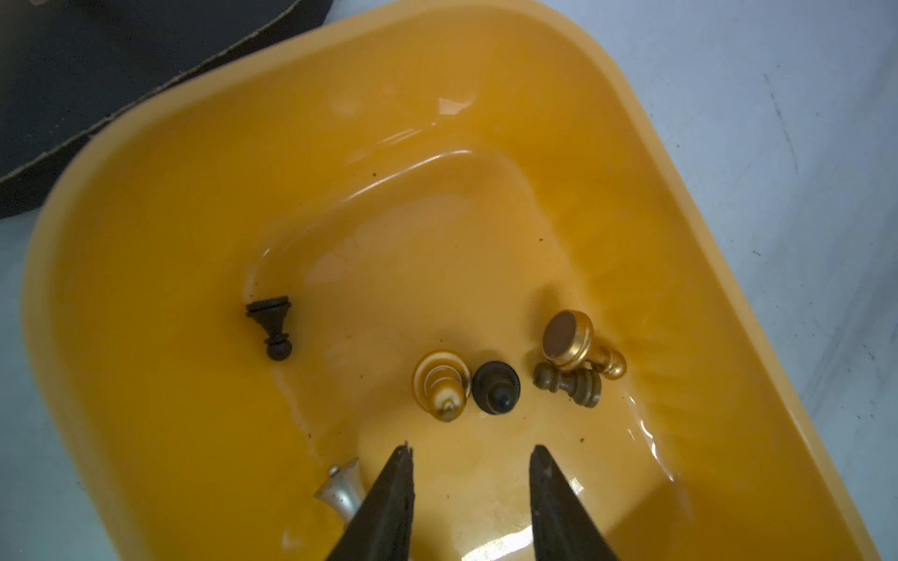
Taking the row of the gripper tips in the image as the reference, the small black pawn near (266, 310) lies above it.
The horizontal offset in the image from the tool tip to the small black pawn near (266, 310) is 7.3 cm to the left.
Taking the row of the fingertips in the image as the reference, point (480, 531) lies below it.
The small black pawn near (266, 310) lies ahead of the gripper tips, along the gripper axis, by 3.9 cm.
